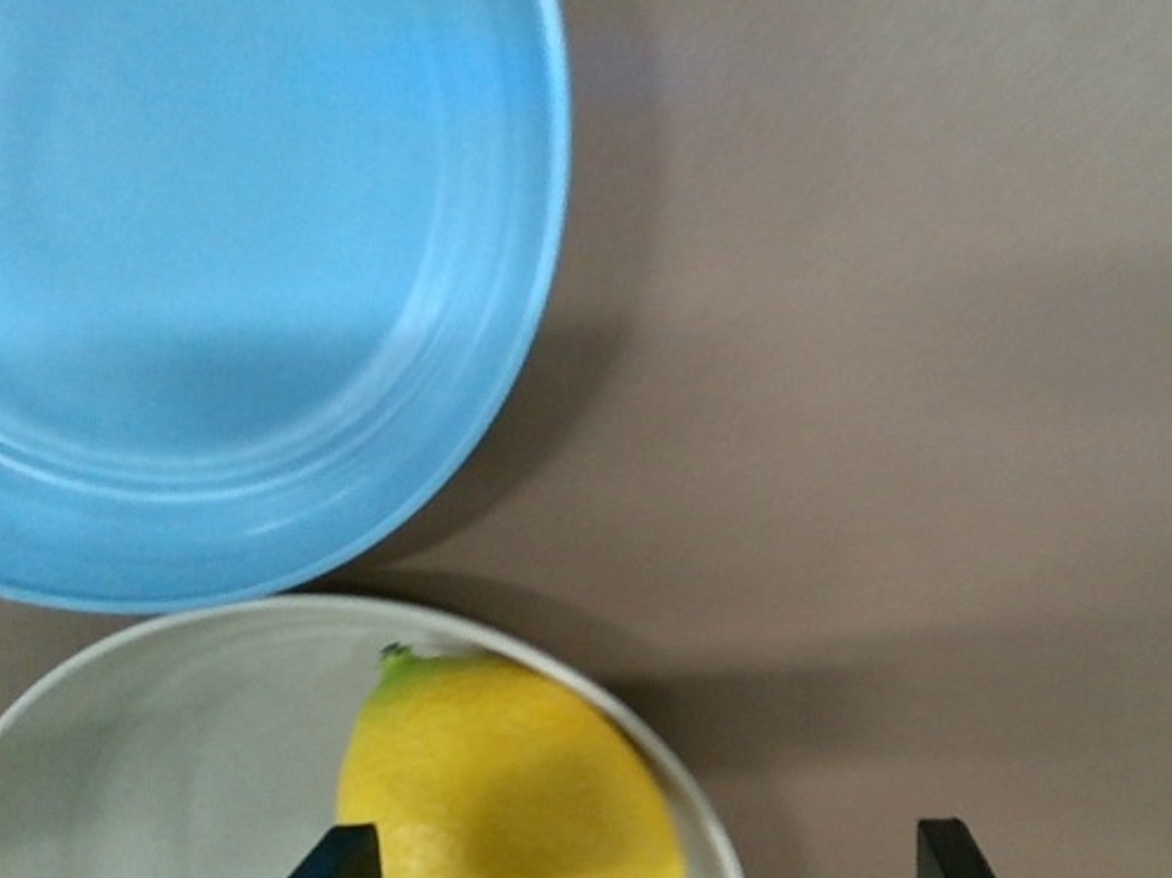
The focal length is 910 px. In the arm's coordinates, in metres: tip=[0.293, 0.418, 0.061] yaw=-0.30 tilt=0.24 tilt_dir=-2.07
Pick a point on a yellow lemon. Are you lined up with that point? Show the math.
Yellow lemon: at (511, 843)
Spot straight below the gripper: (676, 660)
Error right in the picture ≈ -0.028 m
Error up in the picture ≈ -0.010 m
Picture right, in the arm's axes = (cos(yaw), sin(yaw)) = (cos(-0.30), sin(-0.30)) = (0.955, -0.296)
Picture up, in the arm's axes = (-sin(yaw), cos(yaw)) = (0.296, 0.955)
Move = error right * picture right + error up * picture up = -0.028 * (0.955, -0.296) + (-0.010) * (0.296, 0.955) = (-0.030, -0.001) m
Target = tip + move = (0.293, 0.418) + (-0.030, -0.001) = (0.263, 0.417) m
Distance to move = sqrt((-0.030)^2 + (-0.001)^2) = 0.030 m
Lined up (within 0.02 m)? 0.030 >= 0.02, so no
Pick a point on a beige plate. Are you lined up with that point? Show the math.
Beige plate: at (97, 806)
Spot straight below the gripper: (676, 660)
Error right in the picture ≈ -0.143 m
Error up in the picture ≈ -0.034 m
Picture right, in the arm's axes = (cos(yaw), sin(yaw)) = (cos(-0.30), sin(-0.30)) = (0.955, -0.296)
Picture up, in the arm's axes = (-sin(yaw), cos(yaw)) = (0.296, 0.955)
Move = error right * picture right + error up * picture up = -0.143 * (0.955, -0.296) + (-0.034) * (0.296, 0.955) = (-0.147, 0.010) m
Target = tip + move = (0.293, 0.418) + (-0.147, 0.010) = (0.146, 0.428) m
Distance to move = sqrt((-0.147)^2 + 0.010^2) = 0.147 m
Lined up (within 0.02 m)? 0.147 >= 0.02, so no
